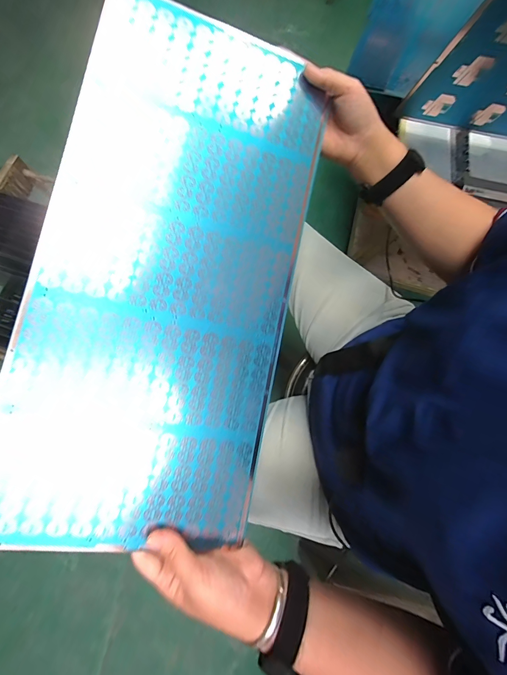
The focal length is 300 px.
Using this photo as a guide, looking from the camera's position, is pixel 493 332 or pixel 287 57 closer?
pixel 493 332

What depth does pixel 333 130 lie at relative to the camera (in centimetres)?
33.2

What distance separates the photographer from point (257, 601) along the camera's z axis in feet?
0.998

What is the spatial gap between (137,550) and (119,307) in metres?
0.222

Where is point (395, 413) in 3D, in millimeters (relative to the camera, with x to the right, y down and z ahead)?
(118, 60, 289)

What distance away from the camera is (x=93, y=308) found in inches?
10.42

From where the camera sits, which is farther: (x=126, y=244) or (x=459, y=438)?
(x=126, y=244)

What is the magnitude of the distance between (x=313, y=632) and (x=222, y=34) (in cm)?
57.0

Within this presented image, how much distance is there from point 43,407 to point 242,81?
374mm

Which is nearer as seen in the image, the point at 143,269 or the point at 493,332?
the point at 493,332

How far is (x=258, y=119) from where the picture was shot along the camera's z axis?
29.2cm

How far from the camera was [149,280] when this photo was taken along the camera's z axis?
0.916ft

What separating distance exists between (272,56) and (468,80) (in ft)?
1.248

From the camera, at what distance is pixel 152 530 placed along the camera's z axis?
300 millimetres

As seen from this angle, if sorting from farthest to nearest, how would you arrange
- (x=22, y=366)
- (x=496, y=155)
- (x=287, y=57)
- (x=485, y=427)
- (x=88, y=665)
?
(x=88, y=665) > (x=496, y=155) > (x=287, y=57) > (x=22, y=366) > (x=485, y=427)

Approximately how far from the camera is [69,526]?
0.276m

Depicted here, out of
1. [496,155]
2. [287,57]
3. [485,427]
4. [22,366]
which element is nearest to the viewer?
[485,427]

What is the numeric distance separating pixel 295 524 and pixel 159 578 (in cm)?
23.5

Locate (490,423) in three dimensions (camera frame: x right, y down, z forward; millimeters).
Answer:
(144, 48, 216)

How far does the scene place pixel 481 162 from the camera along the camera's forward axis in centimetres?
58.7

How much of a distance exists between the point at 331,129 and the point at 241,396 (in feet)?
1.060

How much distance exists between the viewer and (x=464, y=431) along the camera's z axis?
22.8 centimetres

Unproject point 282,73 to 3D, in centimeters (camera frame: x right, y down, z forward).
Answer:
(3.0, -29.2, 29.2)
